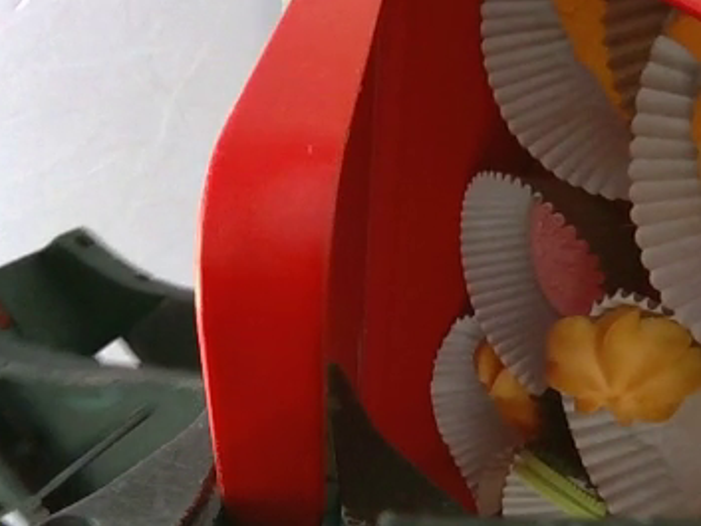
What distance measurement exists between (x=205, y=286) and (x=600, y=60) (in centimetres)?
16.7

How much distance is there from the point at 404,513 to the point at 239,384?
0.021 m

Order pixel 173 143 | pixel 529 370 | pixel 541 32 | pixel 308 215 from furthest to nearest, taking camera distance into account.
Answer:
1. pixel 173 143
2. pixel 529 370
3. pixel 541 32
4. pixel 308 215

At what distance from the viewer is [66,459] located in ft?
0.836

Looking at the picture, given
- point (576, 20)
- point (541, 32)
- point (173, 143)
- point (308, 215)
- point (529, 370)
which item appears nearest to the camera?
point (308, 215)

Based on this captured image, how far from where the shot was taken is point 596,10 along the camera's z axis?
194 millimetres

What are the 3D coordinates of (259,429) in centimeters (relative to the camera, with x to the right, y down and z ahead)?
(-0.9, 1.7, 7.8)

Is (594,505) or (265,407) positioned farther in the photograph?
(594,505)

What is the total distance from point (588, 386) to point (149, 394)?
0.433 feet

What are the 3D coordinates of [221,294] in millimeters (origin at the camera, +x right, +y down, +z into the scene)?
(-12, 3, 72)

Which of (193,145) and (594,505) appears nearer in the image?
(594,505)

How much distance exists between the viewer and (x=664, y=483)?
0.229 metres

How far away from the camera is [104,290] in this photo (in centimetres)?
32.1

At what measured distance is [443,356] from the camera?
1.041ft

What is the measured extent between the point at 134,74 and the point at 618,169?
16.93 inches

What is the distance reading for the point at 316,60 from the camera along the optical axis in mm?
91

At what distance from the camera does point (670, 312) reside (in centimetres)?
18.3

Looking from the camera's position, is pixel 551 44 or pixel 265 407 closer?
pixel 265 407

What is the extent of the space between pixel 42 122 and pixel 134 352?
300 millimetres

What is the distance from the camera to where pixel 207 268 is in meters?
0.072

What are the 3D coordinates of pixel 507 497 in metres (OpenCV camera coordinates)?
(0.058, 0.087, 0.290)

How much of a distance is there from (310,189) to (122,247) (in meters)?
0.589

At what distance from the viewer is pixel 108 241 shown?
625 millimetres
